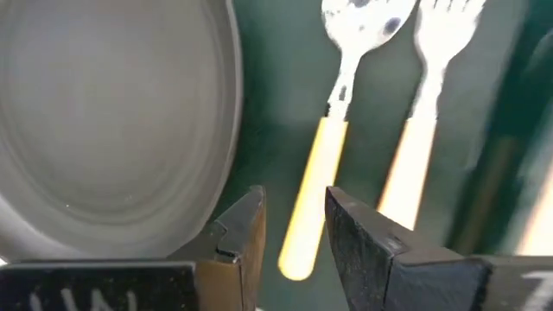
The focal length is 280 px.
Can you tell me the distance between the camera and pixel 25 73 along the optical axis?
0.656 ft

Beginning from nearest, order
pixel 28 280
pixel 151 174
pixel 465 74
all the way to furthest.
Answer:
pixel 28 280
pixel 465 74
pixel 151 174

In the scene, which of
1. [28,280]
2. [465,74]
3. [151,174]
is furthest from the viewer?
[151,174]

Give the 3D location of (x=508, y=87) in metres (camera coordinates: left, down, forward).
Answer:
(-0.110, -0.032, 0.130)

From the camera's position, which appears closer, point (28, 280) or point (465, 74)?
point (28, 280)

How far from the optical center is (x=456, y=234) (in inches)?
5.79

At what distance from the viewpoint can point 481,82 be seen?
0.435 feet

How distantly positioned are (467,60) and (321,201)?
9.9 cm

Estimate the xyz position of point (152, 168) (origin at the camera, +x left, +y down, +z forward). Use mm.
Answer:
(83, 8, 186)

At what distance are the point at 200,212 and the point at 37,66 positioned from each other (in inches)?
6.26

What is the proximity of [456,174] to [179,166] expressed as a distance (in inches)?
6.32

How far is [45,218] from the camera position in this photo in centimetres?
21.0

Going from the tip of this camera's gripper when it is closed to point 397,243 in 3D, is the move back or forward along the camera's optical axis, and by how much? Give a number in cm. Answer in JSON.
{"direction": "back", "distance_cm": 4.5}

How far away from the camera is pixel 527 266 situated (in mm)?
35

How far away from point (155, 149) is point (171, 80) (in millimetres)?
47

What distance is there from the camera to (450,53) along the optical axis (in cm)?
13.4

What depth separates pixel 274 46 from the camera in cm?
15.7

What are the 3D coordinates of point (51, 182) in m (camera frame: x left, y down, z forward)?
(0.170, 0.020, 0.208)

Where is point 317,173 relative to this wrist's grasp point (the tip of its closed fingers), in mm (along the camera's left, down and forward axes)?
(-12, -9, 40)

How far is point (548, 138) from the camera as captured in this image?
0.424ft

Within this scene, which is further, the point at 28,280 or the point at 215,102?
the point at 215,102

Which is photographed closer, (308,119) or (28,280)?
(28,280)

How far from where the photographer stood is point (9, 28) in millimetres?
195

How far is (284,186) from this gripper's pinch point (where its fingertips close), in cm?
6.0

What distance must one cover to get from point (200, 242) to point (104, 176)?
0.172m

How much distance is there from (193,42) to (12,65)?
5.87 inches

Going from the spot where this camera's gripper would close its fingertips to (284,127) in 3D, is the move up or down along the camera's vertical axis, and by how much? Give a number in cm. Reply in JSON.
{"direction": "up", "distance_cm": 3.5}
